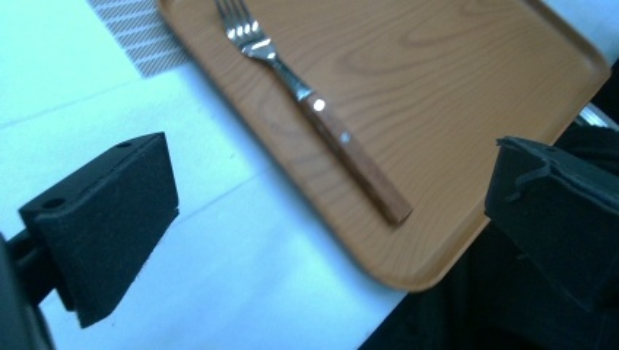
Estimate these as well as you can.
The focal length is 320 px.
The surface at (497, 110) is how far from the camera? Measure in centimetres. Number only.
26.7
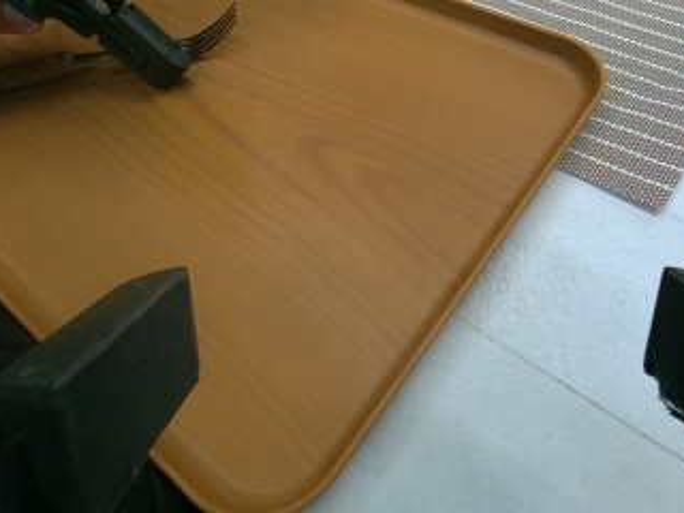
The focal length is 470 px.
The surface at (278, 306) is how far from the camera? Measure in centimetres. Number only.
19.6
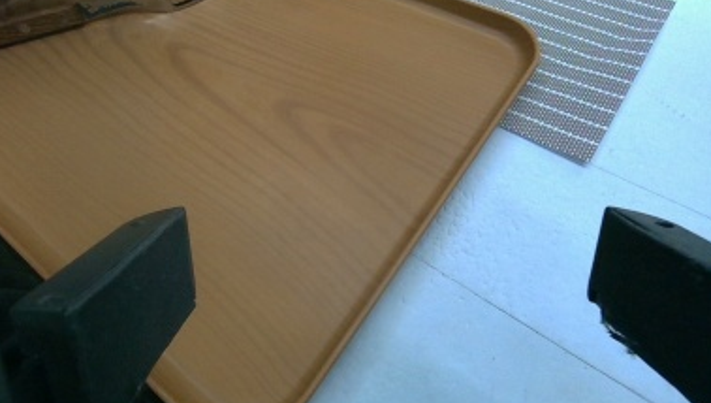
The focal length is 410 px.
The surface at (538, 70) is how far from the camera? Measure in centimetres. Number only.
24.0
